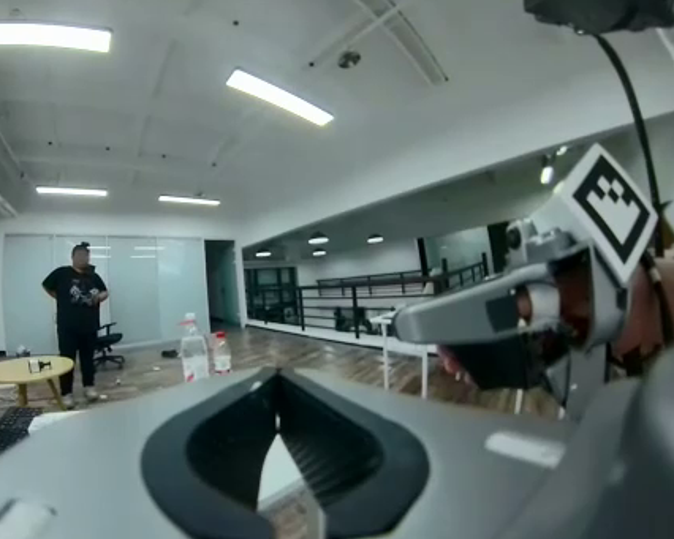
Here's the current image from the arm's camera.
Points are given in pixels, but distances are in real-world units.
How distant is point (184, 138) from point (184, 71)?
1.51 m
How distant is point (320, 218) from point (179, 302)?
3.59 m
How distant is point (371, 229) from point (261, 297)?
3.26 m
